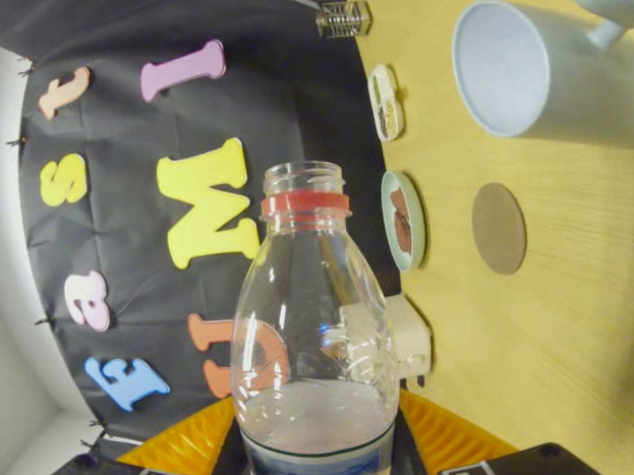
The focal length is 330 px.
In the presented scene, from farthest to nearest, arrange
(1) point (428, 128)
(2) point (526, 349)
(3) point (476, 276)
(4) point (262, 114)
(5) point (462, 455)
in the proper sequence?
(4) point (262, 114), (1) point (428, 128), (3) point (476, 276), (2) point (526, 349), (5) point (462, 455)

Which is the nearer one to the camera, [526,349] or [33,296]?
[526,349]

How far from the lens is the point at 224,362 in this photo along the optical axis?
3.044ft

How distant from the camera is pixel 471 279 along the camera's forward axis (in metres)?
0.368

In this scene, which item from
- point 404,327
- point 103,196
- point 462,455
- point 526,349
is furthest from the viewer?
point 103,196

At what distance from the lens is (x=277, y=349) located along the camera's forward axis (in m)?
0.090

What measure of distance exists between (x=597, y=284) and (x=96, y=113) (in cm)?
126.3

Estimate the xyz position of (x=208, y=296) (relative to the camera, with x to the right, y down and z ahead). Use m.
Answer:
(-0.311, 0.190, 0.903)

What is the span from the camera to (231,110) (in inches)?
32.01

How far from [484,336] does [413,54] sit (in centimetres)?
42.8

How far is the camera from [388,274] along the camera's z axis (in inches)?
32.19

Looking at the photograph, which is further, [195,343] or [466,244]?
[195,343]

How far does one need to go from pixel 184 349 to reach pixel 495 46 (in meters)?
1.091

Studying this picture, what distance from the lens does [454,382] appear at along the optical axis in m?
0.447

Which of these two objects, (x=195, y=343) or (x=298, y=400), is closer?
(x=298, y=400)

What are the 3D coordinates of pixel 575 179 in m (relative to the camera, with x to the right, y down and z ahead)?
(0.167, -0.047, 0.165)

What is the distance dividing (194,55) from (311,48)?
1.126 feet

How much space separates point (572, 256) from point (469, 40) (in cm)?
17.1

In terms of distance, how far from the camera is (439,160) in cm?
40.9

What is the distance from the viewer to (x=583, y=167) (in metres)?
0.154

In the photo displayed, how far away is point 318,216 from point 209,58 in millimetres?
956

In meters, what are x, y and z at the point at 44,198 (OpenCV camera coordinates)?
(-1.015, -0.192, 0.931)

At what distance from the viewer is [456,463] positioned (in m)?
0.069
